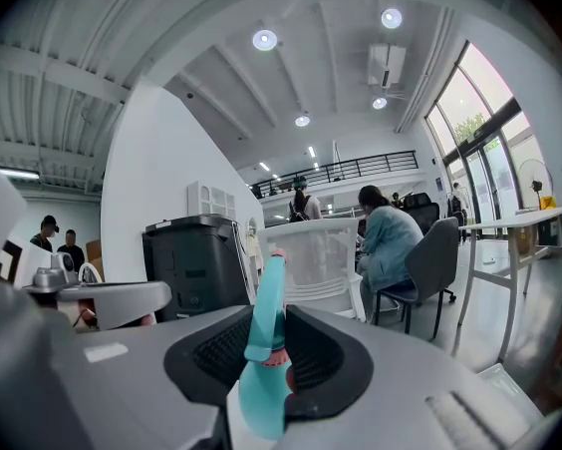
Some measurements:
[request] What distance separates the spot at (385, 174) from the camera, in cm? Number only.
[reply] 437.4
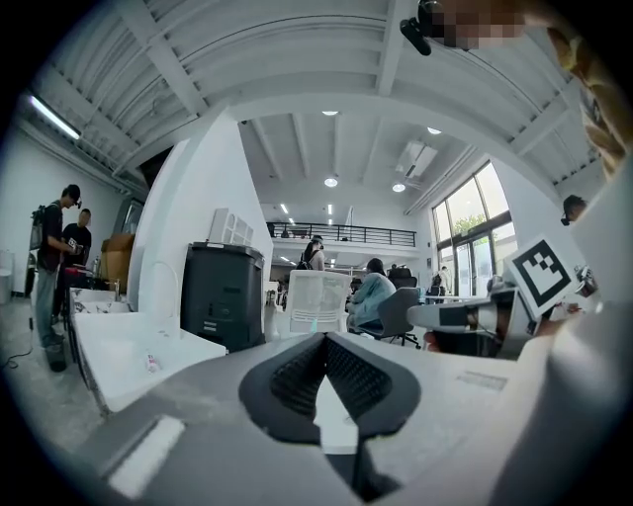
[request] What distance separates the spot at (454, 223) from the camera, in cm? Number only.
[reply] 385.8
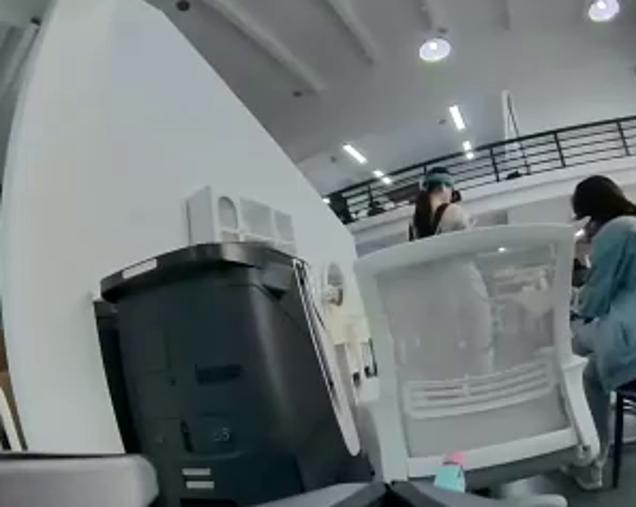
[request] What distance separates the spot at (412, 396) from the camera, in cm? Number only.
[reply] 60.8
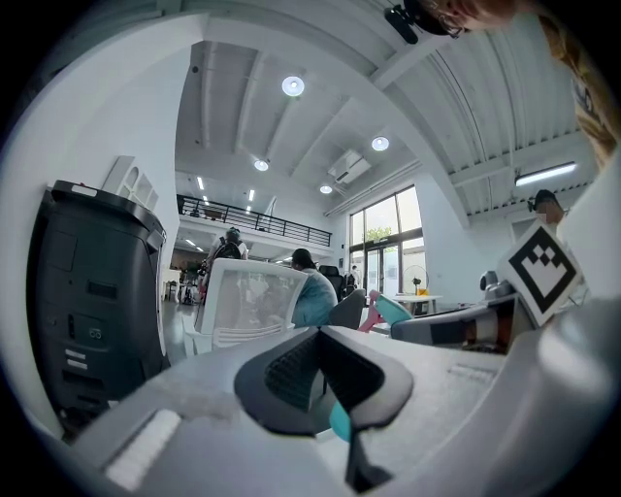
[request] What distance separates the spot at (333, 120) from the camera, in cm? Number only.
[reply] 342.7
